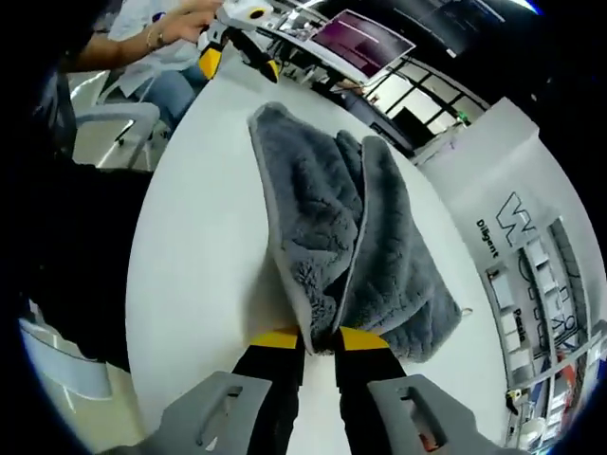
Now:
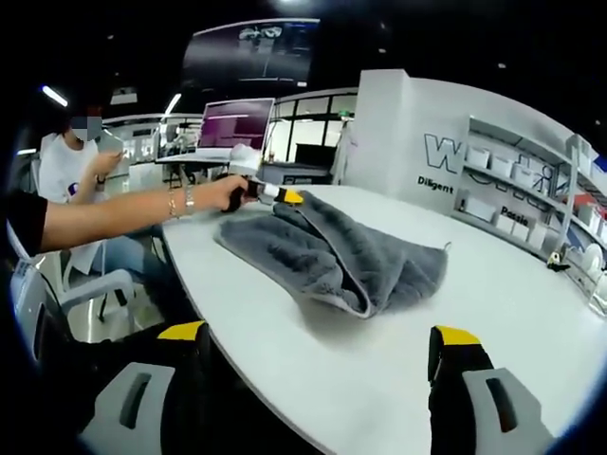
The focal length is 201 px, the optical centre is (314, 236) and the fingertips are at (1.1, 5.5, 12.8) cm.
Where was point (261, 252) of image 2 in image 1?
[282, 162]
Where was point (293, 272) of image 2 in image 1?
[296, 211]
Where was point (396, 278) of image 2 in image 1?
[403, 319]
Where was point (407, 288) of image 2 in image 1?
[401, 339]
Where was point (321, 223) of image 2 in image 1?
[373, 182]
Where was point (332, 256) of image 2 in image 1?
[355, 229]
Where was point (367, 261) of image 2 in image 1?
[384, 270]
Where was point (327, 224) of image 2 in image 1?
[379, 188]
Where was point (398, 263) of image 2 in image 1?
[419, 297]
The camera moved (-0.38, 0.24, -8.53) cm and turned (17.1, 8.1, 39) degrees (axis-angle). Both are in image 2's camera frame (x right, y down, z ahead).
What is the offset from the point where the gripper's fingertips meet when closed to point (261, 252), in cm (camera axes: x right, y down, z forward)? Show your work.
Match in image 1: (282, 162)
Lens distortion: small
Corrected for the turn = (282, 162) rotated by (-17.1, -8.1, -39) degrees = (235, 264)
Disparity in x = 235 - 261 = -26 px
Pixels from centre = 235 - 314 = -79 px
Depth = (focal length * move right - pixels from centre * move ahead) / disparity = (201 * (-0.38) - (-79) * (-8.53)) / (-26) = (-76.38 - 673.87) / (-26) = -750.25 / (-26) = 28.9 cm
Right of the camera: about -7.8 cm
Down from the camera: about 2.3 cm
From the fingertips = (right, down, depth) - fingertips = (-7.8, 2.3, 28.9) - (1.1, 5.5, 12.8) = (-8.9, -3.2, 16.1) cm
Is that point where the fingertips would close? no
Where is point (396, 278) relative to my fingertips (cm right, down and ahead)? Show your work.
Match in image 1: (403, 319)
Lens distortion: too large to triangulate
Estimated depth: about 22.1 cm
Right of the camera: about 9.8 cm
Down from the camera: about 4.9 cm
From the fingertips = (right, down, depth) - fingertips = (9.8, 4.9, 22.1) - (1.1, 5.5, 12.8) = (8.7, -0.6, 9.3) cm
Is that point where the fingertips would close? no
